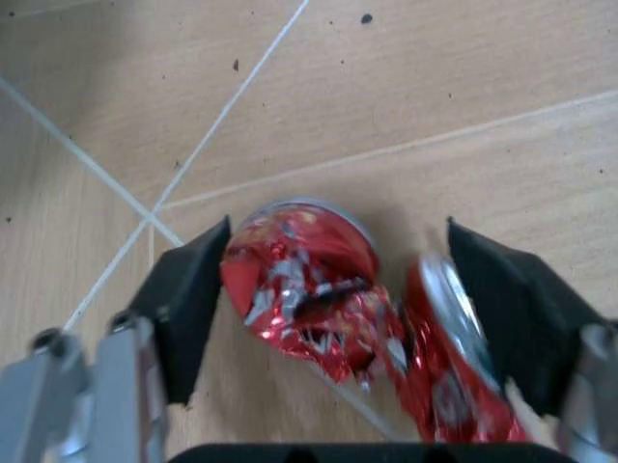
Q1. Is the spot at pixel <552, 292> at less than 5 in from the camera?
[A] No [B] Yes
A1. [B] Yes

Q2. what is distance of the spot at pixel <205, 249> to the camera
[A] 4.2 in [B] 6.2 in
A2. [A] 4.2 in

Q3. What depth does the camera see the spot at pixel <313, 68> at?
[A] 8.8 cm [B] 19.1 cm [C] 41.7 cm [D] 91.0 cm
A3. [B] 19.1 cm

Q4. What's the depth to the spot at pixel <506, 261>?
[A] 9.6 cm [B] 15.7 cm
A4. [A] 9.6 cm

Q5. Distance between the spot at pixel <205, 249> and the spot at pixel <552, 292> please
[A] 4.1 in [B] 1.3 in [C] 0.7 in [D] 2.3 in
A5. [A] 4.1 in

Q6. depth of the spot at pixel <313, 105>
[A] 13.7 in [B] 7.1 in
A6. [B] 7.1 in

